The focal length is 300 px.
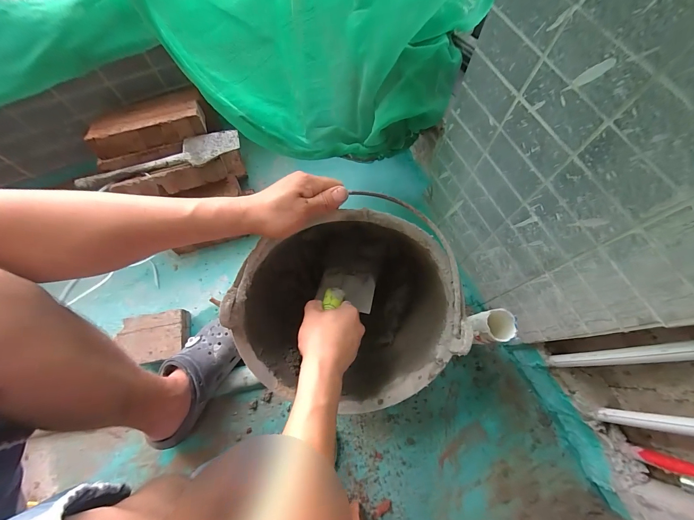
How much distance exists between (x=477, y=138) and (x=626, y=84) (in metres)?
0.209

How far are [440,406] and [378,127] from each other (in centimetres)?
56.4

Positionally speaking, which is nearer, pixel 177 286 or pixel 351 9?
pixel 351 9

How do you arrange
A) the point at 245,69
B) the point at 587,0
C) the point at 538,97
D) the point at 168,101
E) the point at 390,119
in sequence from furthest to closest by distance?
the point at 168,101 → the point at 390,119 → the point at 245,69 → the point at 538,97 → the point at 587,0

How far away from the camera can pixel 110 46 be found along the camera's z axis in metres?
0.610

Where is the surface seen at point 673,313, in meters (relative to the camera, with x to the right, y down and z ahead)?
(0.337, 0.056, 0.305)

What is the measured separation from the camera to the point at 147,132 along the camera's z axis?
605 mm

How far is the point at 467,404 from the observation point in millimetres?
613

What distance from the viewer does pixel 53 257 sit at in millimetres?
274

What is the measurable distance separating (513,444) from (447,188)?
20.64 inches

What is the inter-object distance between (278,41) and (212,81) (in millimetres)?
121

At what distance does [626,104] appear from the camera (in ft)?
0.884

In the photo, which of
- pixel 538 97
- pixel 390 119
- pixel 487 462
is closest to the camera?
pixel 538 97

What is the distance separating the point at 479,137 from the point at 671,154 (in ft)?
0.784

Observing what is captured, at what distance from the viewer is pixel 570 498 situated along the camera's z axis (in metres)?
0.546

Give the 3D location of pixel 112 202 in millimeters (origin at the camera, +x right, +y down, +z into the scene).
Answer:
(-234, -57, 297)

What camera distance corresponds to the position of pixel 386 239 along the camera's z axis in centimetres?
54.6

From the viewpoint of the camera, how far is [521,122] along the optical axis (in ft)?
1.245

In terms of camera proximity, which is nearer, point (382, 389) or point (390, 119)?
point (382, 389)

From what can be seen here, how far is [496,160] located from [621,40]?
0.646 ft

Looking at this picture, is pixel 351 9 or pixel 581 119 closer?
pixel 581 119

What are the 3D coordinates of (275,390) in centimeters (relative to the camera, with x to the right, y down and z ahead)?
(-10.7, 19.5, 44.3)

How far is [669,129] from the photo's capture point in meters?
0.249
